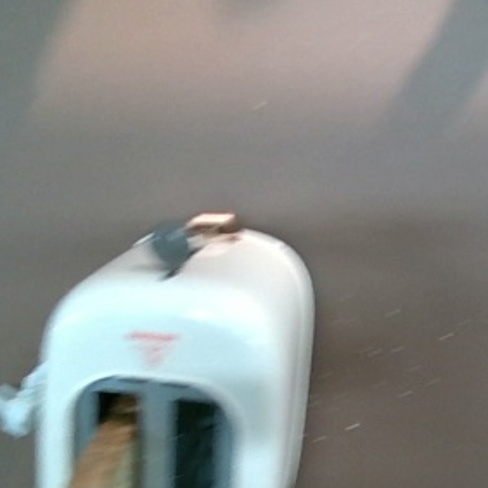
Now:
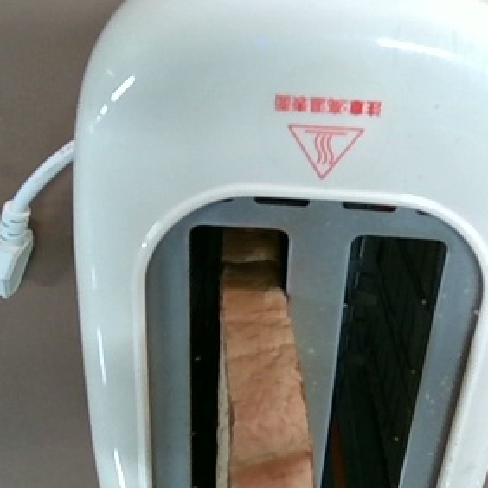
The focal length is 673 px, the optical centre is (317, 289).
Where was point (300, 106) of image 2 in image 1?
[140, 337]
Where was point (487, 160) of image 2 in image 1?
[229, 363]
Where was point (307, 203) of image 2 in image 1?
[145, 382]
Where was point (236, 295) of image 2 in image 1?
[107, 425]
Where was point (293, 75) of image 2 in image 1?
[137, 323]
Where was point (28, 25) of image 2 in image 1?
[54, 271]
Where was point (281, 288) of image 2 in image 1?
[133, 424]
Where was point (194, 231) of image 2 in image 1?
[95, 393]
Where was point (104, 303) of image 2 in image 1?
[49, 426]
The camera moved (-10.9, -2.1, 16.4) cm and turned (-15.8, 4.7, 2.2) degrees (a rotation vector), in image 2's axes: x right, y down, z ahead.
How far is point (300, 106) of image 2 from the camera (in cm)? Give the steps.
Same point in image 1: (140, 337)
Lens distortion: small
Without the rotation = (140, 337) rotated by (15.8, -4.7, -2.2) degrees = (74, 156)
Disparity in x = 74 − 300 = -226 px
Pixels from centre = 74 − 317 = -243 px
Depth = (focal length × move right − pixels from centre × move ahead) / disparity = (673 × (-10.9) − (-243) × 16.4) / (-226) = (-7335.7 − (-3985.2)) / (-226) = -3350.5 / (-226) = 14.8 cm
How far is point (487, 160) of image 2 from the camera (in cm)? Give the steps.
Same point in image 1: (229, 363)
Lens distortion: small
Without the rotation = (229, 363) rotated by (15.8, -4.7, -2.2) degrees = (170, 180)
Disparity in x = 170 − 487 = -317 px
Pixels from centre = 170 − 317 = -147 px
Depth = (focal length × move right − pixels from centre × move ahead) / disparity = (673 × (-10.9) − (-147) × 16.4) / (-317) = (-7335.7 − (-2410.8)) / (-317) = -4924.9 / (-317) = 15.5 cm
